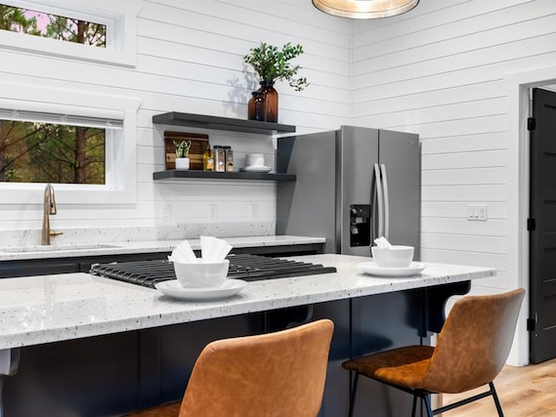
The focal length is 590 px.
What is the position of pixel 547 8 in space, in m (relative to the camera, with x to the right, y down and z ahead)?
(1.87, -1.39, 4.06)

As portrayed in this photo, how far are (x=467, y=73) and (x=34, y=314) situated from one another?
3997 millimetres

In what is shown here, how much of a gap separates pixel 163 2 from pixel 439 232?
2756 mm

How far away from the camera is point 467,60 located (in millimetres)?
4570

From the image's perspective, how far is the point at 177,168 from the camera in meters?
4.23

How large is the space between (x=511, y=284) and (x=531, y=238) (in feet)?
1.21

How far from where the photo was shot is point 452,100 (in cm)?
467

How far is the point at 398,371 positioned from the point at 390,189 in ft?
9.16

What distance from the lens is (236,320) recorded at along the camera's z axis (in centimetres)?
191

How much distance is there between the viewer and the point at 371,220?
448 centimetres

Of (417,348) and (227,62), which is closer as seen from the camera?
(417,348)

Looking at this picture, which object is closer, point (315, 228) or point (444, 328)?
point (444, 328)

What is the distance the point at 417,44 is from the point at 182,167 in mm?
2256

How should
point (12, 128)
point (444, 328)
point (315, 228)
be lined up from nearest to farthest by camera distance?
point (444, 328)
point (12, 128)
point (315, 228)

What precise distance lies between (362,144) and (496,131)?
3.27ft

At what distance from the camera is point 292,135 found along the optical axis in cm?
508

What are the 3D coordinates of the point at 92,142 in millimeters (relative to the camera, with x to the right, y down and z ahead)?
(-1295, -464, 4167)

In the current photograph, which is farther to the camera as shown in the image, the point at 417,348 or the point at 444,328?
the point at 417,348

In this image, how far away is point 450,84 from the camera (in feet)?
15.4

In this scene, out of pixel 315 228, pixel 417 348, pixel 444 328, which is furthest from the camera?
pixel 315 228

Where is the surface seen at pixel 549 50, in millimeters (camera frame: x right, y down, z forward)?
(1878, -1094, 4057)

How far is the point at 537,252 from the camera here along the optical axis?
4.29m

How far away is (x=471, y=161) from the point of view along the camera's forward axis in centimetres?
451
